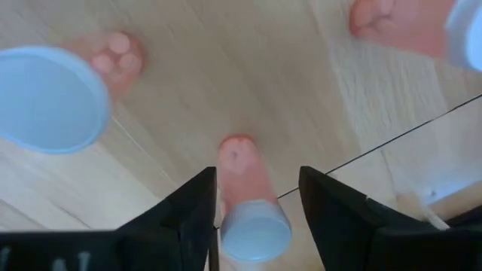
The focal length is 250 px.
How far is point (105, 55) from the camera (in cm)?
10.6
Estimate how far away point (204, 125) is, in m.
0.130
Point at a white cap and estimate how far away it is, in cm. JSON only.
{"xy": [54, 92], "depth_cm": 5.2}
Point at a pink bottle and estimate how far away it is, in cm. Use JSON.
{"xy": [432, 27], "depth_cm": 7.3}
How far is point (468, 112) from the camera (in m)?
0.206
